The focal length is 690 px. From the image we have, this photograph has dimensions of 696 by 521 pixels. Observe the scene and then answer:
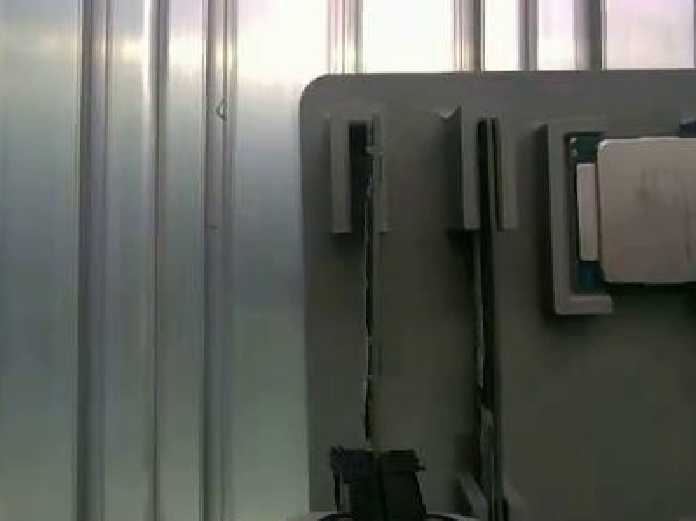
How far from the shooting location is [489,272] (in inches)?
7.51

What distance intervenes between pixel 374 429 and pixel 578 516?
69 millimetres

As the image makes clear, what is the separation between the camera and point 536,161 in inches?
8.25

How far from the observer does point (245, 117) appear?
215 millimetres

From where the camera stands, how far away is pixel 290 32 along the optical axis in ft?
0.707

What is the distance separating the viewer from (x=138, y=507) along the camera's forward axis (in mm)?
218

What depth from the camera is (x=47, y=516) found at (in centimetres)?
21.7

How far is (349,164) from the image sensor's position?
0.190m

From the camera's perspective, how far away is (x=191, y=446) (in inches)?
8.60

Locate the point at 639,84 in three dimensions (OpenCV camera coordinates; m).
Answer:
(0.092, -0.056, 0.214)

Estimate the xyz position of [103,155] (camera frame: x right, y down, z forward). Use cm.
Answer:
(-7.8, -3.3, 21.6)

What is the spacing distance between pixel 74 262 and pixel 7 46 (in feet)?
0.237

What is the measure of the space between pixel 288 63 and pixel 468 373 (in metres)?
0.112

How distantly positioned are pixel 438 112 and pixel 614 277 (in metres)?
0.072

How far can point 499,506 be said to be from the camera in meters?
0.197

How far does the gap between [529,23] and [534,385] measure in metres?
0.116

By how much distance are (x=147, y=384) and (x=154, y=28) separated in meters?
0.113

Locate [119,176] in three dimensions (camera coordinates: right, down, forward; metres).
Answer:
(-0.073, -0.027, 0.216)
